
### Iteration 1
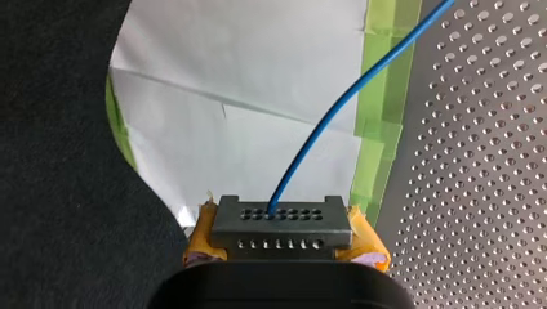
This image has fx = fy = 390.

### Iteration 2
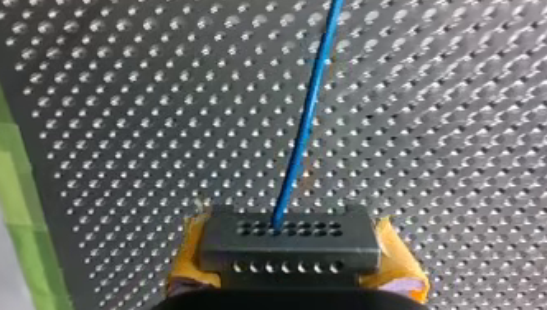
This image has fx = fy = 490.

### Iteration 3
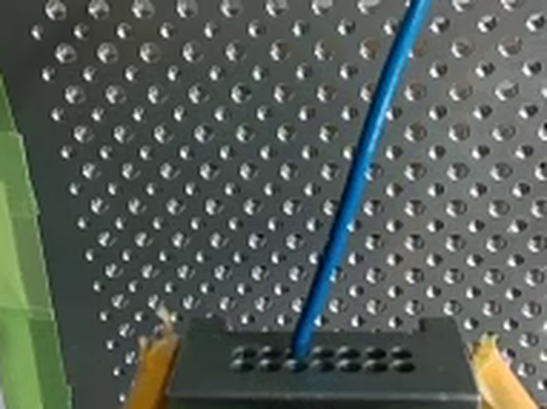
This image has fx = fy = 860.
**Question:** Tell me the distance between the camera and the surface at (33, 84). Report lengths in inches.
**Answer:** Maybe 16 inches.

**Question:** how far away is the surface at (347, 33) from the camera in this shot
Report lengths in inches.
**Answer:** Roughly 15 inches from the viewpoint.

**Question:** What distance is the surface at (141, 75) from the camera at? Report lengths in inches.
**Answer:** It's about 16 inches away.

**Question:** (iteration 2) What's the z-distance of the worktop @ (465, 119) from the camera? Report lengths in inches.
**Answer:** Approximately 15 inches.

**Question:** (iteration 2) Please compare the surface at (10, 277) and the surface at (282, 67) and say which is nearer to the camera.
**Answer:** The nearer one is the surface at (282, 67).

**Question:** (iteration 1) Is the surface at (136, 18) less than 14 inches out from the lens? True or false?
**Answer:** False

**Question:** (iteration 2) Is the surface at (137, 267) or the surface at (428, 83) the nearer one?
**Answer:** The surface at (428, 83).

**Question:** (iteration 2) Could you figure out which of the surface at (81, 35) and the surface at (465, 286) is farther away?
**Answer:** Looks like the surface at (465, 286).

